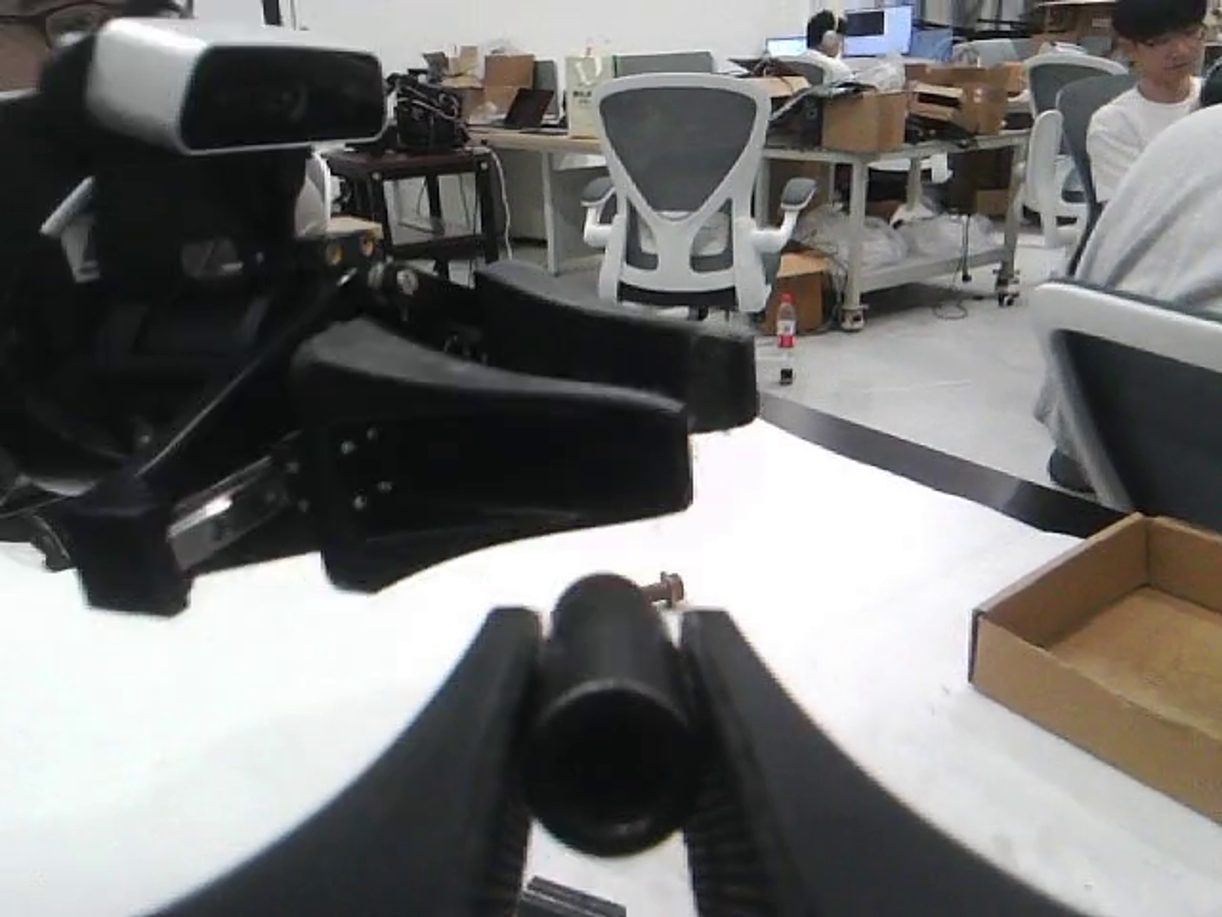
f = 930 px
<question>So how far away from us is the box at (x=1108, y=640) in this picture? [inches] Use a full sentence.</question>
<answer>The box at (x=1108, y=640) lies at roughly 18.4in from the camera.</answer>
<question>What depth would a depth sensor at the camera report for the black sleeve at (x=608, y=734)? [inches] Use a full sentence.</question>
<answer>Looking through the camera, the black sleeve at (x=608, y=734) is about 3.6in away.</answer>
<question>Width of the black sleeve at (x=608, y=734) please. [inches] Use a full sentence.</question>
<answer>The black sleeve at (x=608, y=734) is roughly 0.6in across.</answer>
